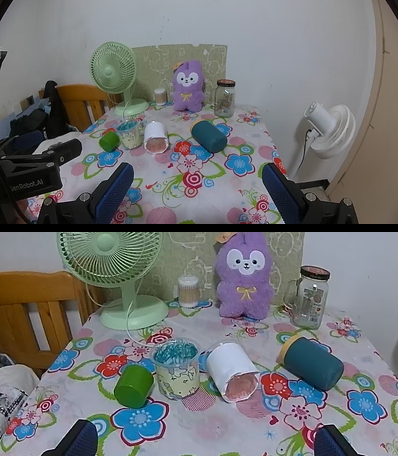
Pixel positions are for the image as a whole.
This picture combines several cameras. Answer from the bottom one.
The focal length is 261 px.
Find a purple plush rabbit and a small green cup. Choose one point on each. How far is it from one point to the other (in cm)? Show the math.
Purple plush rabbit: pixel (244, 277), depth ~ 59.0 cm
Small green cup: pixel (134, 385), depth ~ 36.1 cm
Difference across the image ~ 29.2 cm
Depth difference = 59.0 - 36.1 = 22.9 cm
Total distance = sqrt(difference across the image**2 + depth difference**2) = sqrt(29.2**2 + 22.9**2) = 37.1 cm
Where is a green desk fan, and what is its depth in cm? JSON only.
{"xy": [112, 251], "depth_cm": 44.7}
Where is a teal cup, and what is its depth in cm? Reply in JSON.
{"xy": [311, 362], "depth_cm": 41.6}
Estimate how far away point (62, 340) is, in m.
0.778
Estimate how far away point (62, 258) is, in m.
0.463
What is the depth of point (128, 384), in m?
0.359
